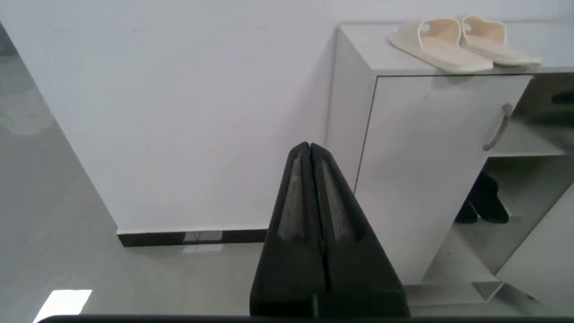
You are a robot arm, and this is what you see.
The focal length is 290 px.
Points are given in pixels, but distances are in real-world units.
distance from pixel (x=512, y=20) to pixel (x=130, y=301): 1.07m
closest to lens, pixel (x=130, y=301) or pixel (x=239, y=29): pixel (x=239, y=29)
closer to camera (pixel (x=175, y=279) vs pixel (x=512, y=20)): pixel (x=512, y=20)
Euclidean pixel (x=175, y=279)–pixel (x=214, y=133): 0.44m
